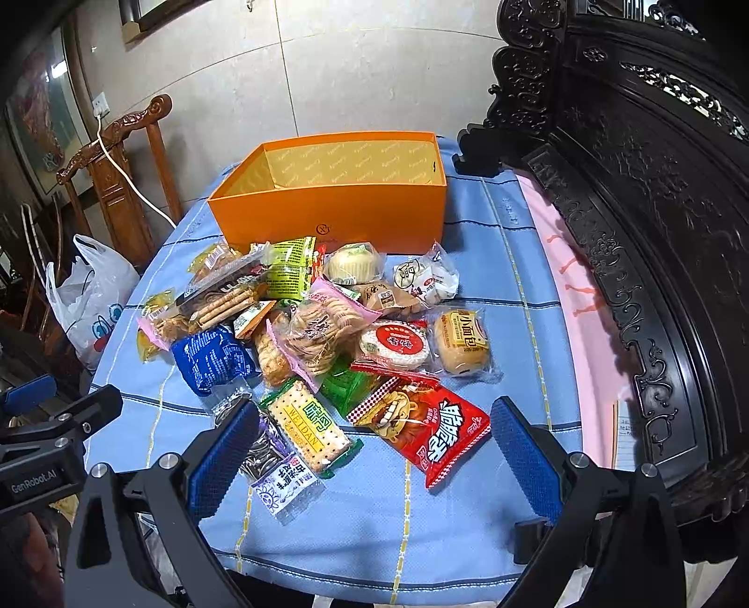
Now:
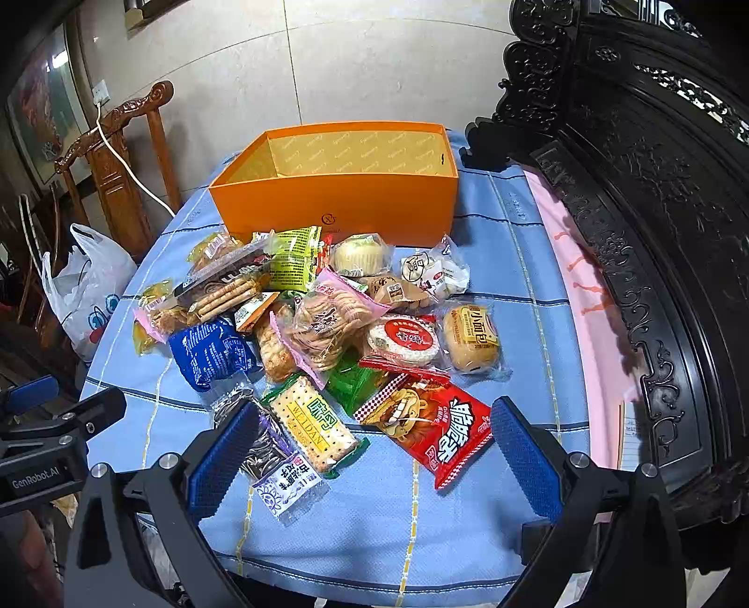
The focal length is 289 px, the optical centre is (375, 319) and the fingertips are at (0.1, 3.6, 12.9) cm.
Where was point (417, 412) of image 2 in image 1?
[407, 413]
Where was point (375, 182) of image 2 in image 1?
[368, 192]
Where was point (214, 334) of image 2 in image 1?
[214, 341]
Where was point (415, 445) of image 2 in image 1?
[406, 445]
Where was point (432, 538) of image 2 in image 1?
[426, 536]
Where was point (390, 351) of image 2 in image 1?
[380, 356]
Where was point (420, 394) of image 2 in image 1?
[410, 396]
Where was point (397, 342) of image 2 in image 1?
[388, 347]
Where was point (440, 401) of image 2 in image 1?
[430, 403]
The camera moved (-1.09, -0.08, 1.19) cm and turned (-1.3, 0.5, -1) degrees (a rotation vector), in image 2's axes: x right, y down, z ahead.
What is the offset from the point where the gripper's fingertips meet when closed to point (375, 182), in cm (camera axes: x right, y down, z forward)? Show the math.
Same point in image 1: (368, 192)
Lens distortion: small
Without the rotation = (368, 192) rotated by (1.3, -0.5, 1) degrees = (368, 184)
Parallax in x = 368 - 375 = -7 px, too small to triangulate
Estimated depth ≈ 31.2 cm
Right of the camera ≈ 0.0 cm
Down from the camera ≈ -16.1 cm
Offset = (right, down, depth) - fingertips = (0.0, -16.1, 31.2) - (0.1, 3.6, 12.9) = (-0.1, -19.7, 18.3) cm
Between the fingers? no
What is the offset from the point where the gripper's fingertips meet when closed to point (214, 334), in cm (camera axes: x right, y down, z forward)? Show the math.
Same point in image 1: (214, 341)
Lens distortion: too large to triangulate
Estimated depth ≈ 27.0 cm
Right of the camera ≈ -16.9 cm
Down from the camera ≈ 1.5 cm
Offset = (right, down, depth) - fingertips = (-16.9, 1.5, 27.0) - (0.1, 3.6, 12.9) = (-17.0, -2.1, 14.1) cm
Between the fingers? no
